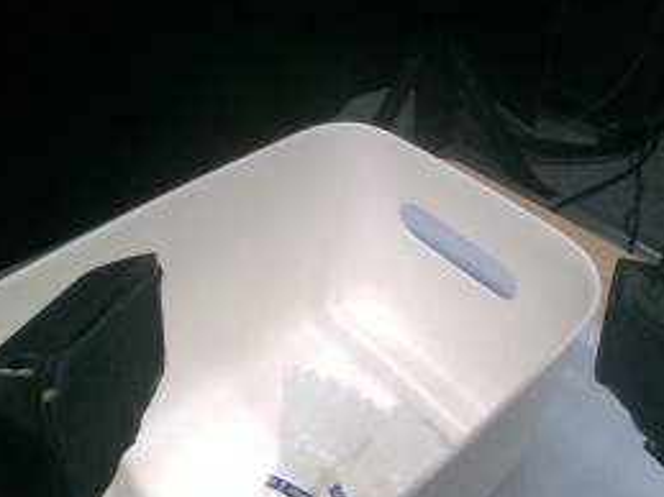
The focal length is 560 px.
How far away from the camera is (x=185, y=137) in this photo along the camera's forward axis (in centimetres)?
133.2

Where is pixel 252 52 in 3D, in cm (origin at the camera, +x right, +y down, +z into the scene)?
(-18.5, -45.6, 130.1)

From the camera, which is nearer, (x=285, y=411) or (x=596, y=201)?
(x=285, y=411)

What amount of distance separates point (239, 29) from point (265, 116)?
0.781 feet

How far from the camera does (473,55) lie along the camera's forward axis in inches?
55.45

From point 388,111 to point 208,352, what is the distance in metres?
1.181

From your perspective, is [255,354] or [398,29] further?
[398,29]

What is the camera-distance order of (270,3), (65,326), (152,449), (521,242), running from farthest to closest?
(270,3) → (152,449) → (521,242) → (65,326)

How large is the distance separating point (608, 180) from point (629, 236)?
21.1cm

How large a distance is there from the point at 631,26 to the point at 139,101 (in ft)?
3.565

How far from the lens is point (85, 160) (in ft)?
3.984

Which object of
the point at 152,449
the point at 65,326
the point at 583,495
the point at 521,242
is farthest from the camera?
the point at 152,449

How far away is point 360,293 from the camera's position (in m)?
0.386

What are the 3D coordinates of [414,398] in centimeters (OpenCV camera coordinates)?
(5.2, 9.5, 35.1)

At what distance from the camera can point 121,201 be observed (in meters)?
1.332

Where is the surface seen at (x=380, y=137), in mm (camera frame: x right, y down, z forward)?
(27, -62, 310)

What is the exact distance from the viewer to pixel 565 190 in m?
1.459

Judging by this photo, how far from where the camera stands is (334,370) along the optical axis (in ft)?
1.225

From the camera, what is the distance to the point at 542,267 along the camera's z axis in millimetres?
257

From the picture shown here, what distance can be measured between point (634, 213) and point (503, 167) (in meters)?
0.335

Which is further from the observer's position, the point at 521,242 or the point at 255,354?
the point at 255,354

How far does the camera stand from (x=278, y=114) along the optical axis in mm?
1447

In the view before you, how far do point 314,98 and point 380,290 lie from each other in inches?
46.74
